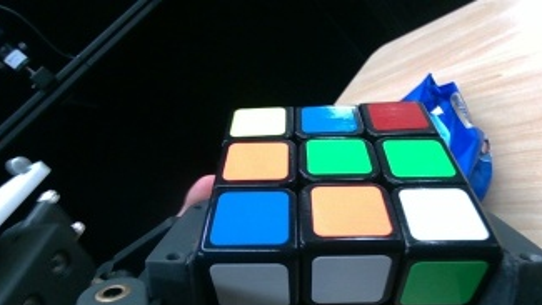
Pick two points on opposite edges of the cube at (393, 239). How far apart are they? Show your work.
Actual size: about 5.7 cm
Opposite edges: (203, 224), (501, 248)
Size in pixels = sqrt((501 - 203)^2 + (248 - 224)^2) = 299 px
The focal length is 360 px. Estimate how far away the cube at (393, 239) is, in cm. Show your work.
Depth = focal length * actual size / size in pixels = 360 * 5.7 / 299 = 6.9 cm
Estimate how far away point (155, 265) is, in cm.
6.5
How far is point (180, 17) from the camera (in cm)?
108.8
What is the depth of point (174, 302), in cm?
6.6
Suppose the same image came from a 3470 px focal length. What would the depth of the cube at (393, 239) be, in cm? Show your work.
Depth = focal length * actual size / size in pixels = 3470 * 5.7 / 299 = 66.2 cm
